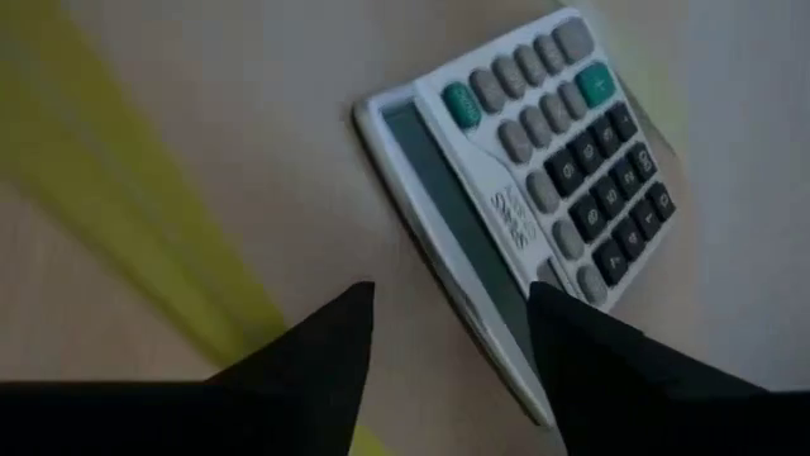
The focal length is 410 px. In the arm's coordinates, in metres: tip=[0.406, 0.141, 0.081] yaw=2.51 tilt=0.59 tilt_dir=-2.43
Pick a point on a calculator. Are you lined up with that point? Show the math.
Calculator: at (532, 190)
Spot straight below the gripper: (402, 306)
Offset right in the image ≈ 0.059 m
Offset up in the image ≈ 0.053 m
Image right, in the arm's axes = (cos(yaw), sin(yaw)) = (cos(2.51), sin(2.51)) = (-0.807, 0.590)
Image up, in the arm's axes = (-sin(yaw), cos(yaw)) = (-0.590, -0.807)
Move = offset right × image right + offset up × image up = 0.059 × (-0.807, 0.590) + 0.053 × (-0.590, -0.807) = (-0.079, -0.008) m
Goal = tip + move = (0.406, 0.141) + (-0.079, -0.008) = (0.327, 0.133) m
Length of the move = √((-0.079)² + (-0.008)²) = 0.079 m
Lined up (within 0.02 m)? 0.079 ≥ 0.02, so no
